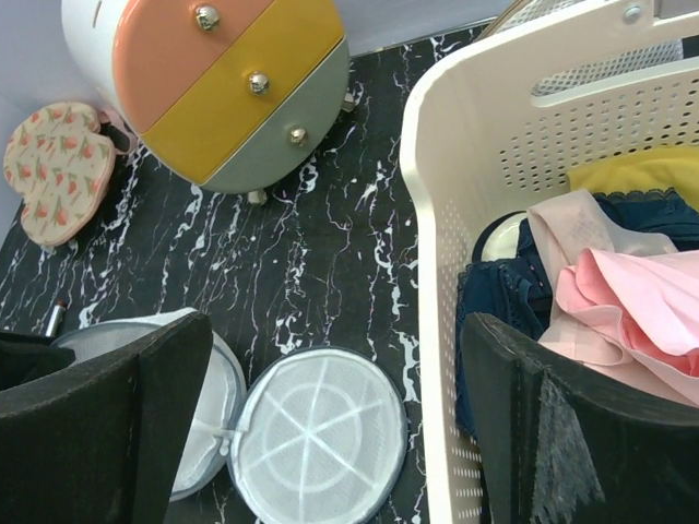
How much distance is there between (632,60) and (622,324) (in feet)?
0.530

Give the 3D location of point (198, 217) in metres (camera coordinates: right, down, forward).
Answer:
(-0.193, -0.056, 0.610)

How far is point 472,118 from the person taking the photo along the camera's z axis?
314 millimetres

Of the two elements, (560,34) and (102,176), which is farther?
(102,176)

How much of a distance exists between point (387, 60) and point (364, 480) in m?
0.478

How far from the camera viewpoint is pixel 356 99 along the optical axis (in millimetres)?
583

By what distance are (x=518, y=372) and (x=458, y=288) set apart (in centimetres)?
22.3

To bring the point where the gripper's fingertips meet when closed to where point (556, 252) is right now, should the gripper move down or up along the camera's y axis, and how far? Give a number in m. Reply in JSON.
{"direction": "up", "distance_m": 0.025}

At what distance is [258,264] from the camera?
53.7 cm

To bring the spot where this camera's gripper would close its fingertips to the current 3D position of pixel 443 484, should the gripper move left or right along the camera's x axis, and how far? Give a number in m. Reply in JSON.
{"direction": "right", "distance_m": 0.049}

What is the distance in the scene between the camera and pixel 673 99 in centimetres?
30.4

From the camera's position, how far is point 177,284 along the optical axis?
0.577m

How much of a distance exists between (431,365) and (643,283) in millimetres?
132

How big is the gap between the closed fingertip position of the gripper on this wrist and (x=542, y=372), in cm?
7.2

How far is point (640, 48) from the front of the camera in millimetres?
274

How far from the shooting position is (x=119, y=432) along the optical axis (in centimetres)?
9.0

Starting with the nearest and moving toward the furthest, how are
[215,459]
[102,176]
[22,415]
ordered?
[22,415], [215,459], [102,176]

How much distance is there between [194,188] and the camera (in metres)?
0.638

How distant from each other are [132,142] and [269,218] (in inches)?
12.94

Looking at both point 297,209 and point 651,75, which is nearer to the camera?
point 651,75

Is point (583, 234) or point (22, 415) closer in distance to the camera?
point (22, 415)

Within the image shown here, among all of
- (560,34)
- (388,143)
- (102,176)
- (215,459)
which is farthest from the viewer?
(102,176)

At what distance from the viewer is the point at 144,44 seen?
382 millimetres

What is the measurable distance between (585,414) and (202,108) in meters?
0.436

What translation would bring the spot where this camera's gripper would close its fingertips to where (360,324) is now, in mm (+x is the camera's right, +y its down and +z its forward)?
(16, 41, 305)

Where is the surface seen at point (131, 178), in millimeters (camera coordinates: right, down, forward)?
(-322, -123, 706)

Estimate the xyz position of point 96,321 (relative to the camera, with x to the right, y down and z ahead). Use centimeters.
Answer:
(-32.2, 7.6, 60.8)
